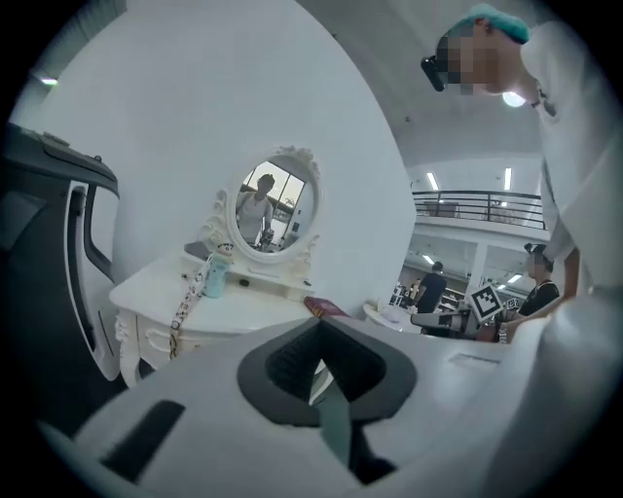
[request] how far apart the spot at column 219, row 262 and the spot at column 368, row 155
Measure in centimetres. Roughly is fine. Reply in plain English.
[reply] The distance from the spot at column 219, row 262 to the spot at column 368, row 155 is 128 centimetres.
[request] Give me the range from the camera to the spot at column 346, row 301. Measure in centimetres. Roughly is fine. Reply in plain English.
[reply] The camera is separated from the spot at column 346, row 301 by 120 centimetres.
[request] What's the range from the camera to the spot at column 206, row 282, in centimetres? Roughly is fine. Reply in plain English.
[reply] Relative to the camera, the spot at column 206, row 282 sits at a depth of 45 centimetres.
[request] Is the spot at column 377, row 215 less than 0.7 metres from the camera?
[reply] No.
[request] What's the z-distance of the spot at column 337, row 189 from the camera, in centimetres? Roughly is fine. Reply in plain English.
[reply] In camera coordinates, the spot at column 337, row 189 has a depth of 95 centimetres.
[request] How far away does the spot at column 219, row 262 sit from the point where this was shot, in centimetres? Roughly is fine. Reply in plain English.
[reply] In camera coordinates, the spot at column 219, row 262 has a depth of 47 centimetres.
